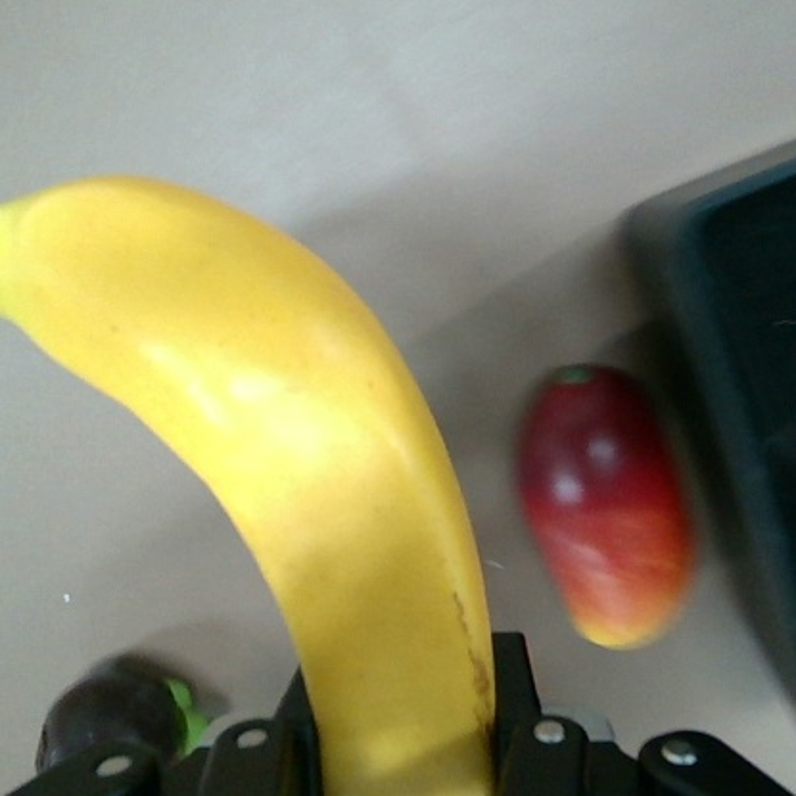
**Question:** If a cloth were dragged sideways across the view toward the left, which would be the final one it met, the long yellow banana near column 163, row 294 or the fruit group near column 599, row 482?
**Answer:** the long yellow banana

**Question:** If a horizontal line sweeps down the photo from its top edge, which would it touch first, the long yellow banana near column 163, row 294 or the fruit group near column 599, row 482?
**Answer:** the long yellow banana

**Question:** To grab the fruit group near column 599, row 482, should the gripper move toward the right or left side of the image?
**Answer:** right

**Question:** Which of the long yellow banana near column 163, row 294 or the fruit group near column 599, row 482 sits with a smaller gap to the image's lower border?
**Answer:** the fruit group

